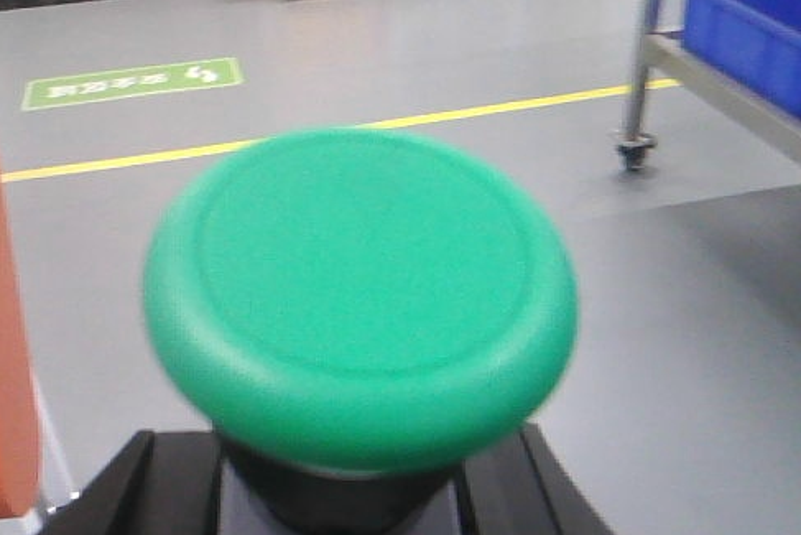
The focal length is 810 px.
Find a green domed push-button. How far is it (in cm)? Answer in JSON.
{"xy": [361, 297], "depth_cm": 7.7}
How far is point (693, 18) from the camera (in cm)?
187.7
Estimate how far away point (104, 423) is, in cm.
158.0
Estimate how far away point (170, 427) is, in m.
1.556
